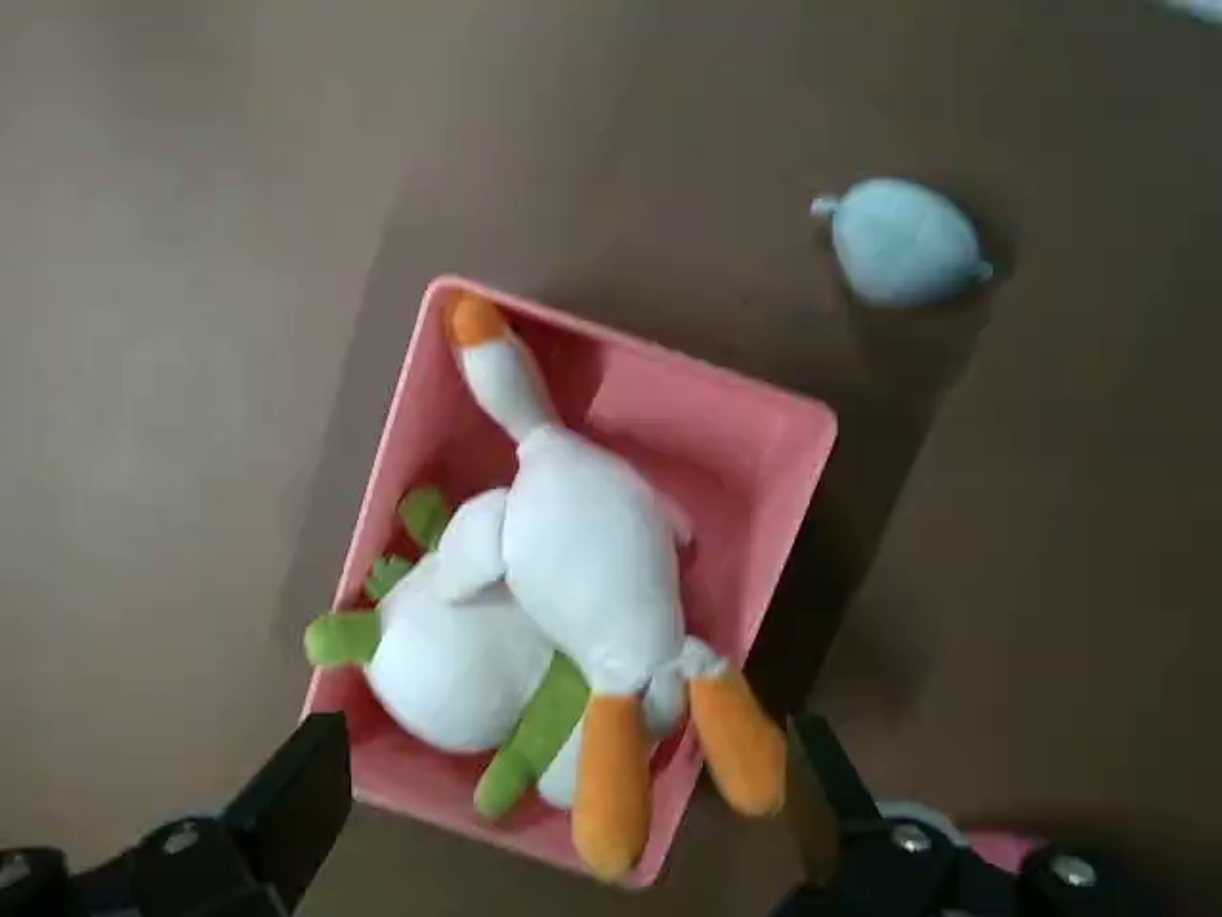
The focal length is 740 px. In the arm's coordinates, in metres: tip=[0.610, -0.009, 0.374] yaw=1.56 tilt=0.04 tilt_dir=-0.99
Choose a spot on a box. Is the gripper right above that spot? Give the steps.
Box: pixel (736, 447)
Where the gripper would land: (615, 492)
Error right in the picture ≈ 0.081 m
Error up in the picture ≈ 0.013 m
Picture right, in the arm's axes = (cos(yaw), sin(yaw)) = (cos(1.56), sin(1.56)) = (0.011, 1.000)
Picture up, in the arm's axes = (-sin(yaw), cos(yaw)) = (-1.000, 0.011)
Move = error right × picture right + error up × picture up = 0.081 × (0.011, 1.000) + 0.013 × (-1.000, 0.011) = (-0.012, 0.081) m
New position = tip + move = (0.610, -0.009) + (-0.012, 0.081) = (0.598, 0.072) m
Length of the move = √((-0.012)² + 0.081²) = 0.082 m
Lined up (within 0.02 m)? 0.082 ≥ 0.02, so no
